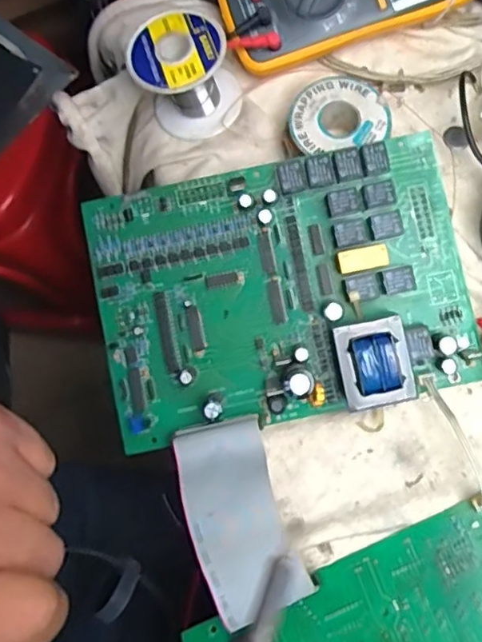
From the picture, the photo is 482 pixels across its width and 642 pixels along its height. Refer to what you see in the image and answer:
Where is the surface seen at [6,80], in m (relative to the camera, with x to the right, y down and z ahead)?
(-0.246, -0.260, 0.587)

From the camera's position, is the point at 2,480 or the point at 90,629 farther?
the point at 90,629

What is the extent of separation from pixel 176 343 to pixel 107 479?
21.4cm

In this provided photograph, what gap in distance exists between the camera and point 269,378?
36.1 cm

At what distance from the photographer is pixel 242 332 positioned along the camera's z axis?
36.2 centimetres

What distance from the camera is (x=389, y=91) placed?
1.298 ft

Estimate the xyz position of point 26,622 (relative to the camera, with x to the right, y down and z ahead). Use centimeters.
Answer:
(-7.6, 10.5, 23.5)

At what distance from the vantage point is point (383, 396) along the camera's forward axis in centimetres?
32.3

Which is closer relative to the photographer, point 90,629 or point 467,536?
point 467,536

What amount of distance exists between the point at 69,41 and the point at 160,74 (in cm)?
56.2

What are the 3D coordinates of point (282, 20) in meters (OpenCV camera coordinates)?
(0.030, -0.214, 0.369)

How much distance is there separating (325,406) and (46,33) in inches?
27.81

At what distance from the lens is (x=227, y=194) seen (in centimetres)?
35.4

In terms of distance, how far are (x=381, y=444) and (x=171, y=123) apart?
10.40 inches

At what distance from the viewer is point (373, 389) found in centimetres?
32.3

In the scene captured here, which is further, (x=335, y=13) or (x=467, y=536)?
(x=335, y=13)

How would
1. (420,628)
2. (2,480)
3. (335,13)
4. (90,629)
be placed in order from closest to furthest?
(2,480) → (420,628) → (335,13) → (90,629)

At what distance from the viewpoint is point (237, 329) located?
1.187ft

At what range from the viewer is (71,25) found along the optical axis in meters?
0.77

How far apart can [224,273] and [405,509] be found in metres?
0.17

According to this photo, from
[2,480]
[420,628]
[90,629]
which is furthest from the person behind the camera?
[90,629]

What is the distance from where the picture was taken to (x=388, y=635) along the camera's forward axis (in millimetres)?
327

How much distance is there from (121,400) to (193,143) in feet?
0.59
